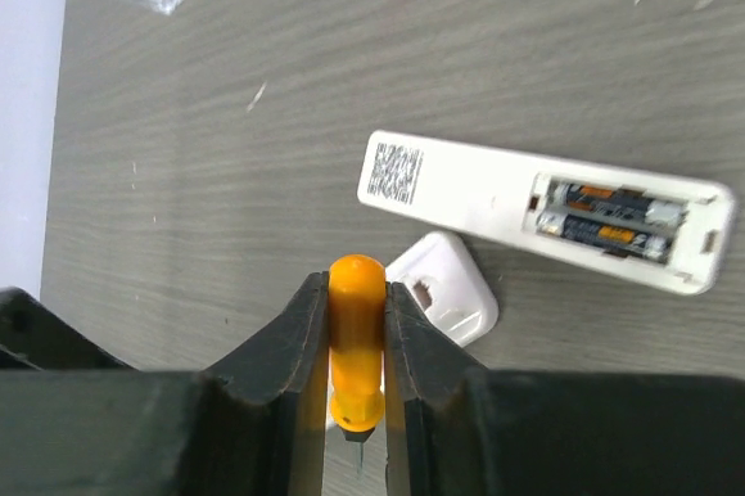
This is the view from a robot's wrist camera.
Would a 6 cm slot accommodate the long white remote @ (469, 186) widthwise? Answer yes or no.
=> Yes
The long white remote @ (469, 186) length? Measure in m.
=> 0.147 m
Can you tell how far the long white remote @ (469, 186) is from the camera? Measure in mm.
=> 205 mm
